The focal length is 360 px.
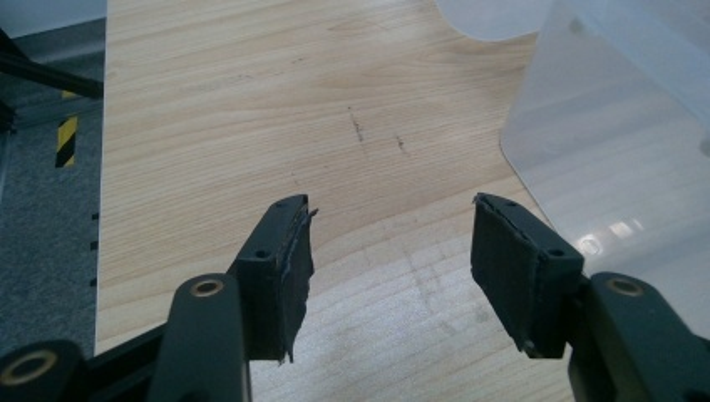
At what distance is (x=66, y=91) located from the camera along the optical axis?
3.633 ft

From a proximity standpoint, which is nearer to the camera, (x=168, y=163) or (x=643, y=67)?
(x=643, y=67)

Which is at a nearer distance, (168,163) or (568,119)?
(568,119)

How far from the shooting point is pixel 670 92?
10.3cm

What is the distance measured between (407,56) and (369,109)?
5.6cm

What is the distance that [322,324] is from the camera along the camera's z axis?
6.38 inches

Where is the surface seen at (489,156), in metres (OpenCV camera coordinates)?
(0.075, -0.025, 0.204)

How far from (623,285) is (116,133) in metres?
0.261

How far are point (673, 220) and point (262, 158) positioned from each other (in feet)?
0.612

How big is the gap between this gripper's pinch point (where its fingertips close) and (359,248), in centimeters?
6.8

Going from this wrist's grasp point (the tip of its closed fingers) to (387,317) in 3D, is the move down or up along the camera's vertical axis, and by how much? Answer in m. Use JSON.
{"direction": "down", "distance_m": 0.045}

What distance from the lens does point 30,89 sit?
1116 millimetres

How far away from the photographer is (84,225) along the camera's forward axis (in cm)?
87.4

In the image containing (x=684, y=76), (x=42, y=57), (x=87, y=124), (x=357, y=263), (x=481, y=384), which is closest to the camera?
(x=684, y=76)

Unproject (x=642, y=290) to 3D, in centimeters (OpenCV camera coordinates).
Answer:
(5.2, 1.6, 6.6)

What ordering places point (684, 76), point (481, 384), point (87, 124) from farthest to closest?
point (87, 124), point (481, 384), point (684, 76)

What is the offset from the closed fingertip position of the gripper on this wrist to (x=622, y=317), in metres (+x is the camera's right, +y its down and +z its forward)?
(0.035, 0.012, -0.054)

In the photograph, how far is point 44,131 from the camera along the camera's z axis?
1.032 metres

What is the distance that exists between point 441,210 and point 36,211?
110.1 cm

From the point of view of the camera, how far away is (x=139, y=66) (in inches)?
10.07

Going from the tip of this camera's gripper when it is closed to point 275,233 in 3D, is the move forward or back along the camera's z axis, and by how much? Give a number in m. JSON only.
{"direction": "back", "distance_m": 0.031}

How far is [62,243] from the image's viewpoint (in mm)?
851

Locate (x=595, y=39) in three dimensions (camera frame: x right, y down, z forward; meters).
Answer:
(0.081, -0.055, 0.123)

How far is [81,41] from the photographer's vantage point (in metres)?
1.193

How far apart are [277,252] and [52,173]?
1.187m

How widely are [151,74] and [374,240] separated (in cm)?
19.8

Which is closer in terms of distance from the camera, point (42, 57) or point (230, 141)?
point (230, 141)
